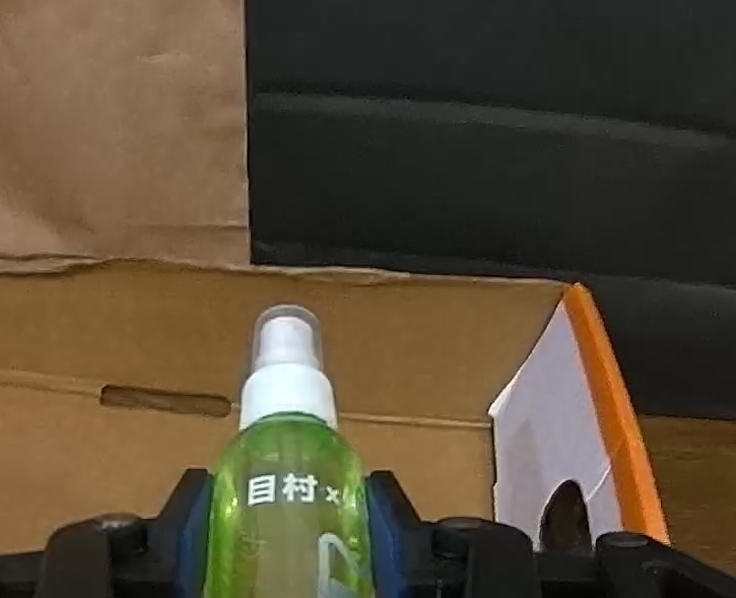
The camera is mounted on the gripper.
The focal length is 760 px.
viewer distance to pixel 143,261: 29 centimeters.
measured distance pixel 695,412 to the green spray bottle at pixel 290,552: 26 centimeters.
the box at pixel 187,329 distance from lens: 30 centimeters.
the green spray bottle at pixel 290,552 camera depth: 11 centimeters.
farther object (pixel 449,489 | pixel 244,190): Pixel 244,190.
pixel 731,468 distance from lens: 29 centimeters.
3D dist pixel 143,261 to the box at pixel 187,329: 3 centimeters.
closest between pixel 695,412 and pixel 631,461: Pixel 631,461.
